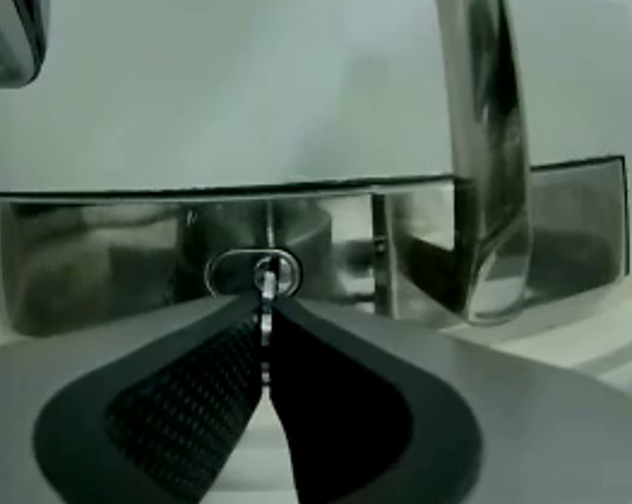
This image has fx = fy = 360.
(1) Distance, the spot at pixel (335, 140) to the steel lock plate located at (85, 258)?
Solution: Straight line: 124 mm.
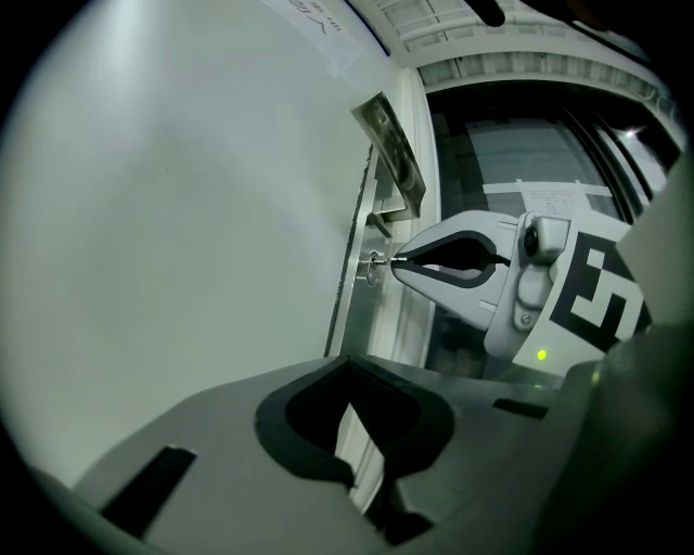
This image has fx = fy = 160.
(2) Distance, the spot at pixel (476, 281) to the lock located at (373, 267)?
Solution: Straight line: 104 mm.
